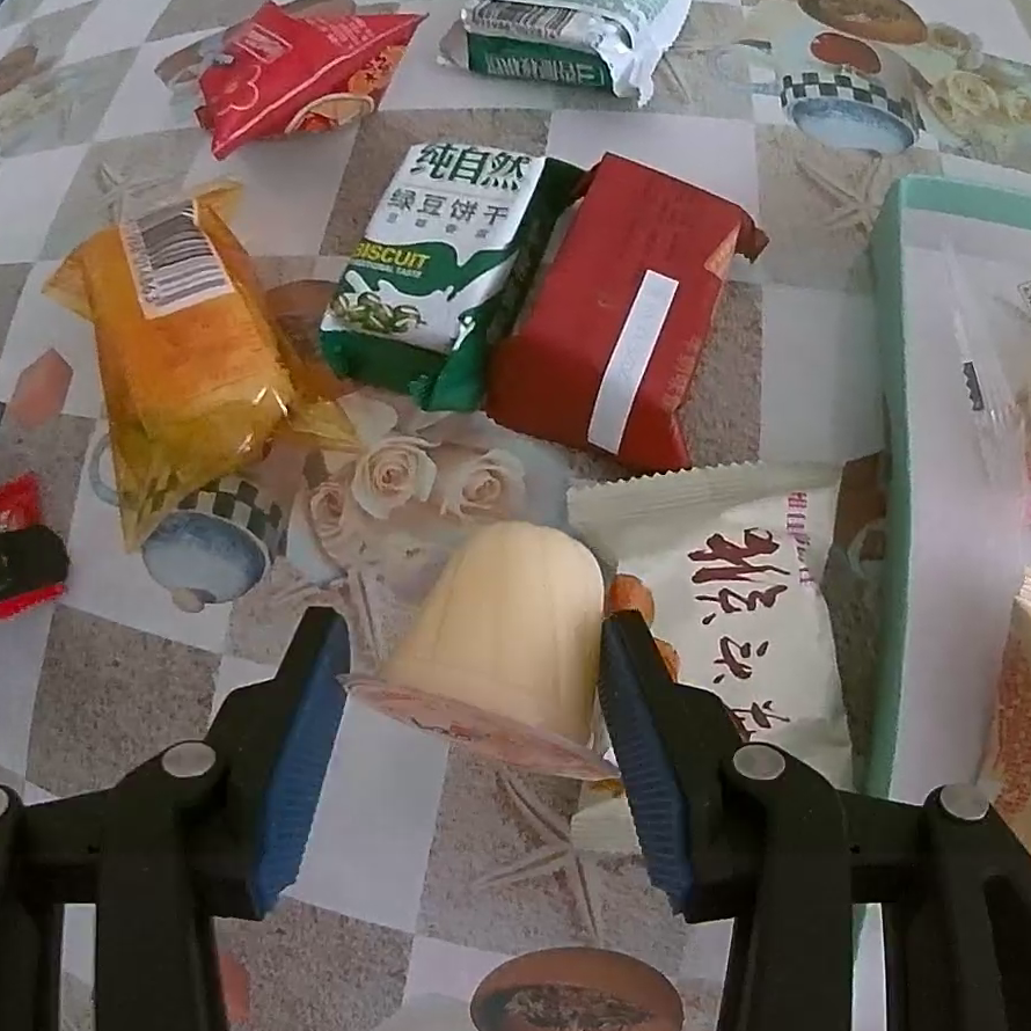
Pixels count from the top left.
- length of the green-edged cracker pack at [436, 283]: 3 inches
- the green-edged cracker pack at [436, 283] depth: 7 inches
